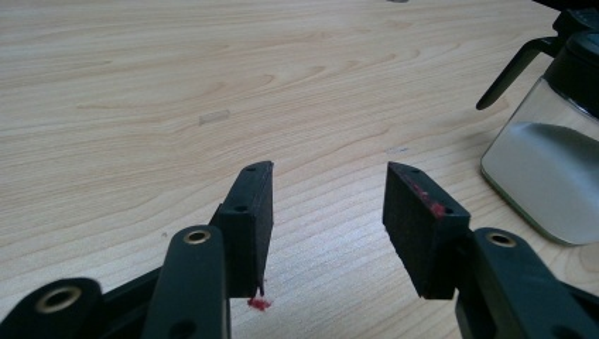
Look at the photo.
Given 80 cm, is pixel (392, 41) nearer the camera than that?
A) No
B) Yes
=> B)
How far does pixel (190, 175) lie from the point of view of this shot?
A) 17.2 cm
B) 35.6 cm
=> A)
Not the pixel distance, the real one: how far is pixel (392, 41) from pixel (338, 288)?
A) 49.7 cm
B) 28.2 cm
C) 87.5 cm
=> B)
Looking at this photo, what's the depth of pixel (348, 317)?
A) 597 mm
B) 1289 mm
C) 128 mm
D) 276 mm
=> C)
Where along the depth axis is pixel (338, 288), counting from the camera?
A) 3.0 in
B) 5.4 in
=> B)
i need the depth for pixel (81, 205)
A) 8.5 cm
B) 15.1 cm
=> B)
